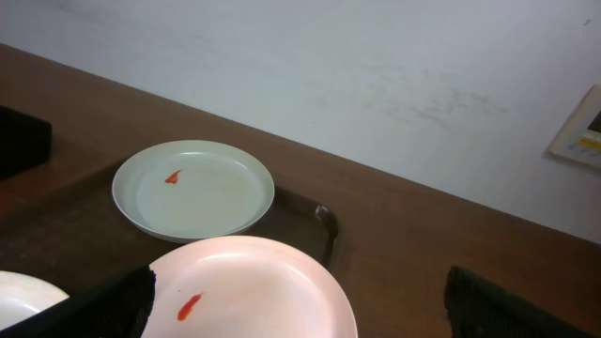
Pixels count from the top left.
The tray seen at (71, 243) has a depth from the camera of 28.9 cm.
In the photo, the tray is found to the left of the gripper.
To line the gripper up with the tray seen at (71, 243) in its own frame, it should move 21.8 cm left and 11.5 cm down.
